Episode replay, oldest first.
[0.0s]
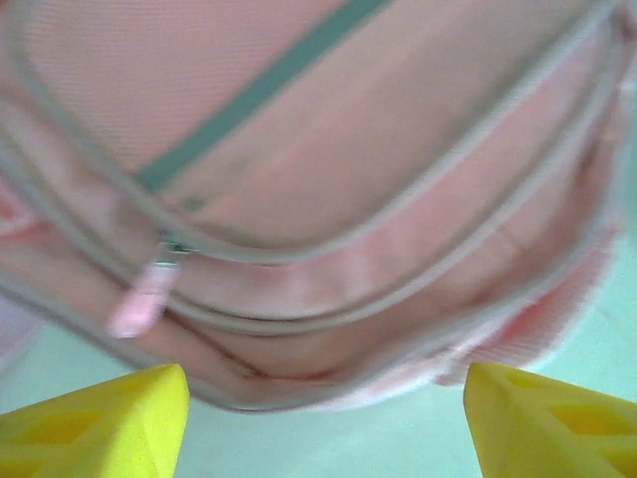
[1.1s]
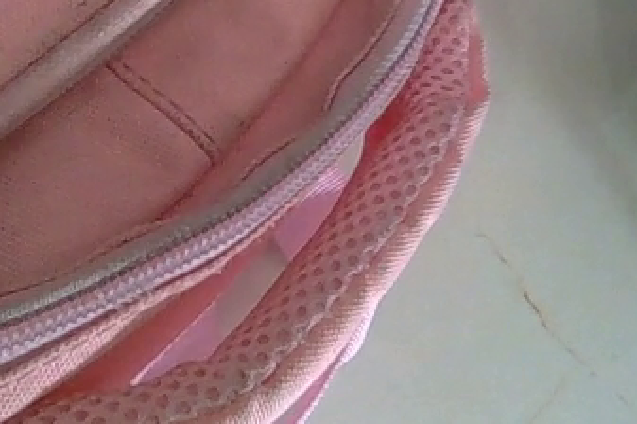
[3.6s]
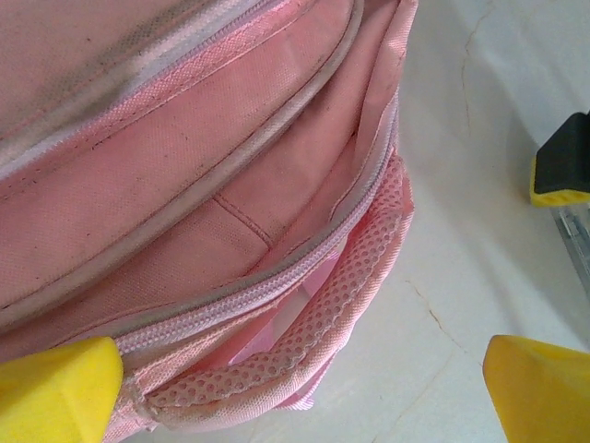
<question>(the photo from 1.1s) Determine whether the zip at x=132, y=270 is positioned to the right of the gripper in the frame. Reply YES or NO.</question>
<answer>NO.</answer>
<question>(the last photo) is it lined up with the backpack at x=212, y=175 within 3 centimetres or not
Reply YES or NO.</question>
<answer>NO.</answer>
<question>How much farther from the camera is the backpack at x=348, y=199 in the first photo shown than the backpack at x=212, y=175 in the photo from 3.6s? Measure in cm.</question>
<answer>3.3 centimetres.</answer>
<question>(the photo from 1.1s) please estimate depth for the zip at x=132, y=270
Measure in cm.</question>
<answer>11.5 centimetres.</answer>
